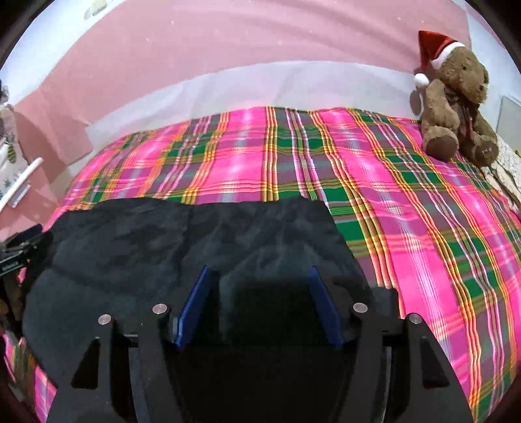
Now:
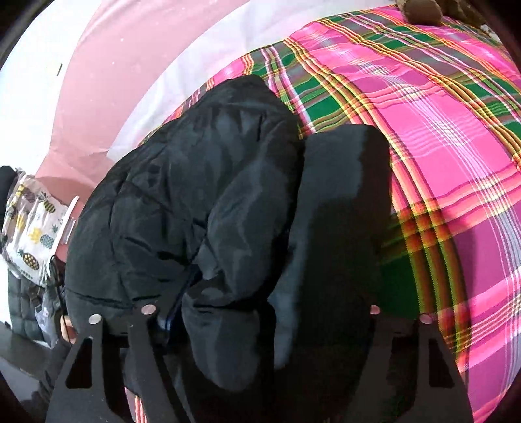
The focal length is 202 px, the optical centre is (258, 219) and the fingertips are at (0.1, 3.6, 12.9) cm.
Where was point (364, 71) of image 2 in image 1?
[384, 203]
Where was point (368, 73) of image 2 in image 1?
[387, 208]
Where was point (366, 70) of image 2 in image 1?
[386, 204]
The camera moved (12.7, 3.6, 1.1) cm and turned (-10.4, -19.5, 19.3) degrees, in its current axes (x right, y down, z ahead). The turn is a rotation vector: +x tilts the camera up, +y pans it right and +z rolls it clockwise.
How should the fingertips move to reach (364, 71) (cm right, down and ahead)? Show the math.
Same point in image 1: (384, 203)
Lens distortion: noticeable, but triangulation still works here
Without the rotation = (384, 203) rotated by (10.4, 19.5, -19.3) degrees = (496, 78)
Shift in x = 496 - 364 = 132 px
Pixels from centre = 496 - 258 = 238 px
Depth = (focal length * move right - pixels from centre * move ahead) / shift = (202 * 12.7 - 238 * 1.1) / 132 = (2565.4 - 261.8) / 132 = 2303.6 / 132 = 17.5 cm
Right of the camera ≈ 13.3 cm
Down from the camera ≈ -18.7 cm
Offset = (right, down, depth) - fingertips = (13.3, -18.7, 17.5) - (0.1, 3.6, 12.9) = (13.2, -22.3, 4.6) cm
Would the fingertips close on that exact spot? no
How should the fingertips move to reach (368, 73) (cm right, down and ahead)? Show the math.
Same point in image 1: (387, 208)
Lens distortion: noticeable, but triangulation still works here
Without the rotation = (387, 208) rotated by (10.4, 19.5, -19.3) degrees = (504, 83)
Shift in x = 504 - 368 = 136 px
Pixels from centre = 504 - 258 = 246 px
Depth = (focal length * move right - pixels from centre * move ahead) / shift = (202 * 12.7 - 246 * 1.1) / 136 = (2565.4 - 270.6) / 136 = 2294.8 / 136 = 16.9 cm
Right of the camera ≈ 13.4 cm
Down from the camera ≈ -17.8 cm
Offset = (right, down, depth) - fingertips = (13.4, -17.8, 16.9) - (0.1, 3.6, 12.9) = (13.3, -21.4, 4.0) cm
Would the fingertips close on that exact spot? no
